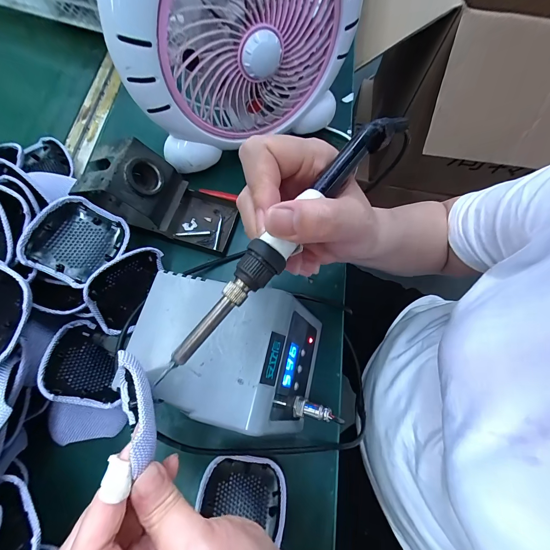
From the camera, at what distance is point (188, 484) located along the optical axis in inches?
10.62

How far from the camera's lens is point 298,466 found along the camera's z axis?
0.290 metres

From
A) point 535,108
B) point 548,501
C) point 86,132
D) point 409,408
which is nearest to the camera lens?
point 548,501

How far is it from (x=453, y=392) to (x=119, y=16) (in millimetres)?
408

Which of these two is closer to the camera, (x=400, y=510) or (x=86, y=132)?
(x=400, y=510)

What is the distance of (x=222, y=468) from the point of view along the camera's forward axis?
276mm

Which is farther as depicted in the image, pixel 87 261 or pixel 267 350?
pixel 87 261

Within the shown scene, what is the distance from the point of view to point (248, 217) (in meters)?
0.175

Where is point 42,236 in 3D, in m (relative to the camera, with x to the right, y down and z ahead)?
(-0.220, -0.037, 0.274)

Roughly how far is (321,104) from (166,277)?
1.007 ft

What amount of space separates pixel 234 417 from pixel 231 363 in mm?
38

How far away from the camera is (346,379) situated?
59.9cm

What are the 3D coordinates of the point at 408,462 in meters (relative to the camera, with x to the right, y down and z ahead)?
(0.152, 0.215, 0.332)

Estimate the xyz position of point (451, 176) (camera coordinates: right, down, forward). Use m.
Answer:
(0.431, -0.240, 0.709)

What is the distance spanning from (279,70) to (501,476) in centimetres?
39.8

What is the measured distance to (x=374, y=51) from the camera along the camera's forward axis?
480mm

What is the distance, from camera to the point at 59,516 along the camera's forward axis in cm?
26.2

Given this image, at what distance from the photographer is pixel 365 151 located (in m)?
0.172

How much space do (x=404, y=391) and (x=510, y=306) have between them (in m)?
0.176

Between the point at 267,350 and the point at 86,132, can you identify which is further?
the point at 86,132

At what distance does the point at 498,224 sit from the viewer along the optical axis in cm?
26.6

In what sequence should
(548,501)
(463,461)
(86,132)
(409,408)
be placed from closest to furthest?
(548,501) < (463,461) < (409,408) < (86,132)

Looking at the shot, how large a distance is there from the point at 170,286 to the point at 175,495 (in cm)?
15.1
